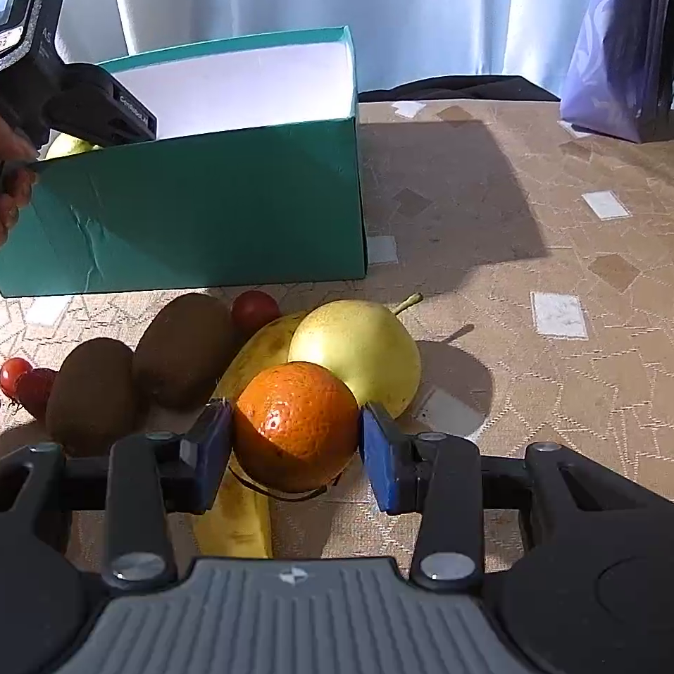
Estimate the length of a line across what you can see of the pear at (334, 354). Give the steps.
Actual size ≈ 6.1 cm
Edge pixels: (288, 354), (419, 355)
Size in pixels = √((419 - 288)² + (355 - 354)²) = 131 px
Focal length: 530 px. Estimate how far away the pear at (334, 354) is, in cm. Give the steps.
Distance from the camera = focal length · actual size / size in pixels = 530 · 6.1 / 131 = 24.7 cm
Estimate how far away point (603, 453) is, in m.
0.219
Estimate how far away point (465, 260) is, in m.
0.339
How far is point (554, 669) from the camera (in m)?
0.037
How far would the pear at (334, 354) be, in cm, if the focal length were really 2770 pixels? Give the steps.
Distance from the camera = focal length · actual size / size in pixels = 2770 · 6.1 / 131 = 129.0 cm
